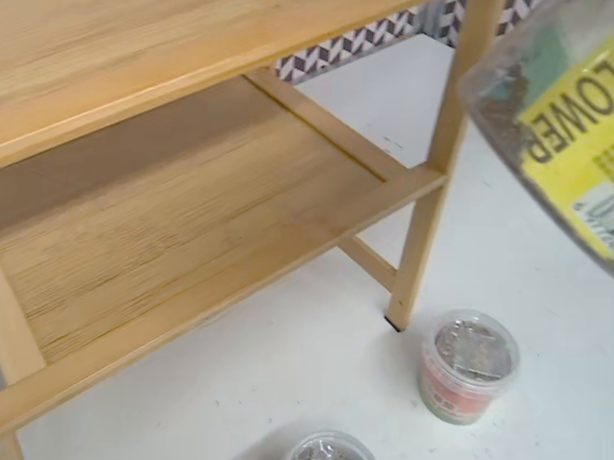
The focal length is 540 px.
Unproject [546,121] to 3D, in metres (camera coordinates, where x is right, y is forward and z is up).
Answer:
(0.058, 0.153, 0.026)

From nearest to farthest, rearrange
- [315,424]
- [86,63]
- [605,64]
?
[605,64], [86,63], [315,424]

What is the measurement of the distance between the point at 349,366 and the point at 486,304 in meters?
0.148

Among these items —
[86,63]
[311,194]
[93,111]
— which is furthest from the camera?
[311,194]

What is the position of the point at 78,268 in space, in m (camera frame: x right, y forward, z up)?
(-0.139, 0.312, -0.023)

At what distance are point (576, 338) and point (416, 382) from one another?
0.152 meters

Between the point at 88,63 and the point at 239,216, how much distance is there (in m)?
0.164

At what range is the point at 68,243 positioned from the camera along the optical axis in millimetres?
324

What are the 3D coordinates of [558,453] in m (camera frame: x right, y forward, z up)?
(0.179, 0.470, -0.155)

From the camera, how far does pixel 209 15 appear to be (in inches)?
9.58

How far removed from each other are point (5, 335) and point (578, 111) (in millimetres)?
274

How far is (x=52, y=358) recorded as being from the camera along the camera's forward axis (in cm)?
26.8

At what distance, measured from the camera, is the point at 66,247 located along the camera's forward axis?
0.323m

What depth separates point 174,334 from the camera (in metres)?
0.293

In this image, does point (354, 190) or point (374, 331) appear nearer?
point (354, 190)

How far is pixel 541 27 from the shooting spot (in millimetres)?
160

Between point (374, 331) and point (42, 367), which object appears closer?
point (42, 367)

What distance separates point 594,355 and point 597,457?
89 mm

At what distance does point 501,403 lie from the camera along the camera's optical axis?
1.613 feet

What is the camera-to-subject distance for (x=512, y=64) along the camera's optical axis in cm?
16.2

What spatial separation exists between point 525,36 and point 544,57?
0.012 metres

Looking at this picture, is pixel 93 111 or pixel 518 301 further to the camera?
pixel 518 301

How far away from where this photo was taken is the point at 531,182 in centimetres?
16.0
